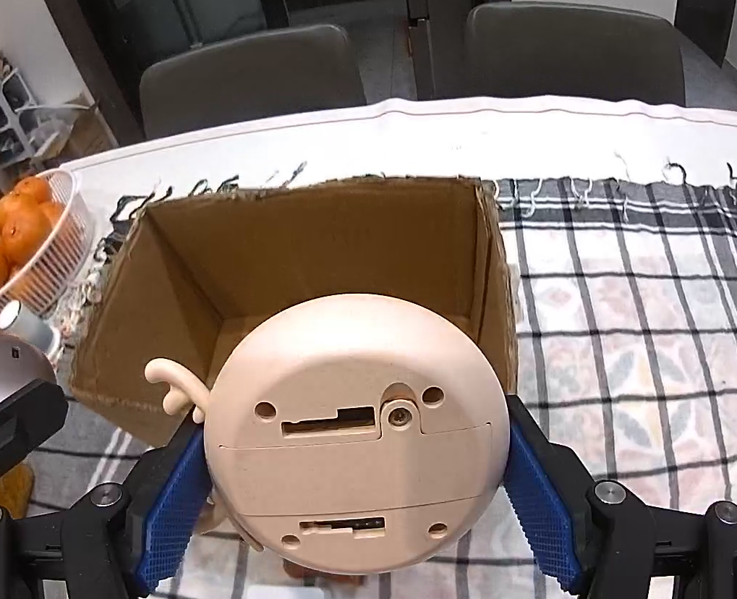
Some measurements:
[request] Does the gap between the lens and the point at [709, 336] exceed 48 cm?
[reply] no
[request] What's the camera depth reading for the checked tablecloth at [673, 367]? A rough figure will do. Tell me briefly.
[reply] I'd estimate 30 cm.
[request] How far is the point at [579, 14] to the checked tablecloth at [673, 367]? A rough figure will do. Tell me briefly.
[reply] Around 53 cm.
